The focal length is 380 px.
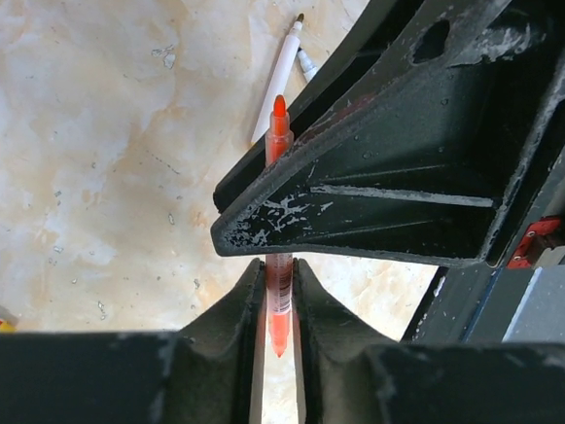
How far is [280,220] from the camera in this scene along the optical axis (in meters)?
0.110

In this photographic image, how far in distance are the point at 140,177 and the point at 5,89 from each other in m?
0.070

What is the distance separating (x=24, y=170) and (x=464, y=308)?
0.351 meters

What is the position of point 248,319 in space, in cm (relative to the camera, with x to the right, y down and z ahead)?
(-0.8, 2.5, 8.9)

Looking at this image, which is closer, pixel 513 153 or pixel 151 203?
pixel 513 153

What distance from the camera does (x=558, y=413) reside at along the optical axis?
0.100ft

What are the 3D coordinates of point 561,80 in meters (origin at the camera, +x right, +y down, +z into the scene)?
(0.053, -0.025, 0.072)

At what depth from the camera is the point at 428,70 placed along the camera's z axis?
0.246 feet

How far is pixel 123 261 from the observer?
20.7 cm

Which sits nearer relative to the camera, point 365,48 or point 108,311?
point 365,48

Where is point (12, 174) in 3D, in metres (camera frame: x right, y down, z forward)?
(-0.129, -0.018, 0.178)

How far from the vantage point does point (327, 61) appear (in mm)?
111

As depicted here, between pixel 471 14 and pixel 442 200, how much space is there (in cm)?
4.7

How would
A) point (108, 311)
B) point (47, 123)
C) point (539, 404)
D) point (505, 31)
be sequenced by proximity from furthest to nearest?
point (108, 311) → point (47, 123) → point (505, 31) → point (539, 404)

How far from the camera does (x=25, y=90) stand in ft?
0.575

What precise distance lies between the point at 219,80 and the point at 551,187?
17.5 cm

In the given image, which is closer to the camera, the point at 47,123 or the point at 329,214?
the point at 329,214

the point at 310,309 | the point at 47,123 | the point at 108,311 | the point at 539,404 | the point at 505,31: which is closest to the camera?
the point at 539,404

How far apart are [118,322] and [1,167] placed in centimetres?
9.8

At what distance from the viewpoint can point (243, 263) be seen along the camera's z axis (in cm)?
24.1

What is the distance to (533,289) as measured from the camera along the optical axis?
0.391 metres

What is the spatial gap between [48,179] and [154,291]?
0.081 meters

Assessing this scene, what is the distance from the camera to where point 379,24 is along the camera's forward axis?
0.097 meters
